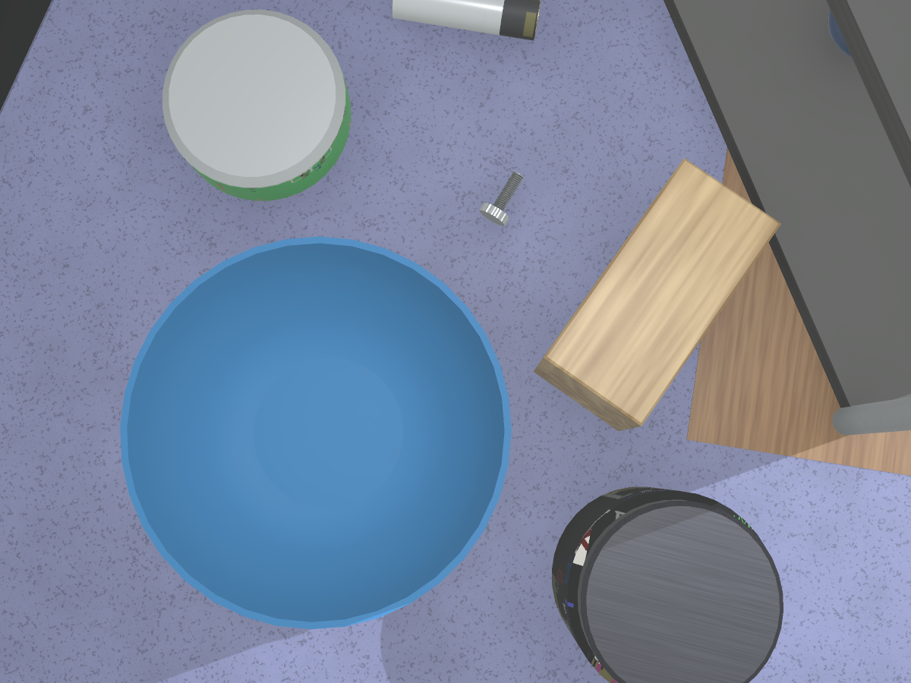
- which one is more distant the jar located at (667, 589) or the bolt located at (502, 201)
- The bolt
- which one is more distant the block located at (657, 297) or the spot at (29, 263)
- The spot at (29, 263)
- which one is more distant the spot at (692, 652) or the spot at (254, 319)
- The spot at (254, 319)
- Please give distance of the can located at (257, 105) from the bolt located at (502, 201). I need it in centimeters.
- 12.2 cm
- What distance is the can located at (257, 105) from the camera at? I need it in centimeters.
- 52.5 cm
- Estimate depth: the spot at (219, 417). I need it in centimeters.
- 53.5 cm
